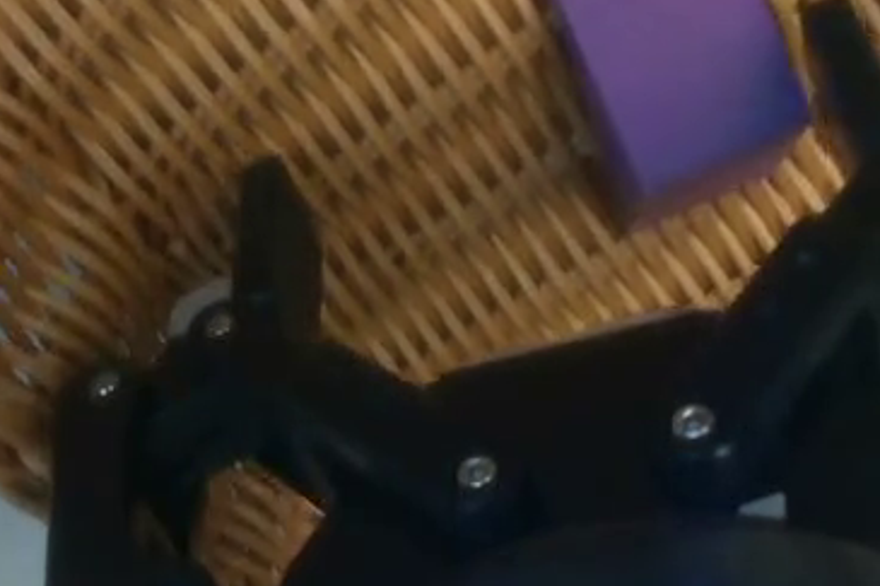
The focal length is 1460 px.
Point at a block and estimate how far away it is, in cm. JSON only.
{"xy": [671, 27], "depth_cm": 23.7}
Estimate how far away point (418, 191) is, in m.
0.268
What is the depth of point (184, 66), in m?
0.247
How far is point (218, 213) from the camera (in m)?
0.264
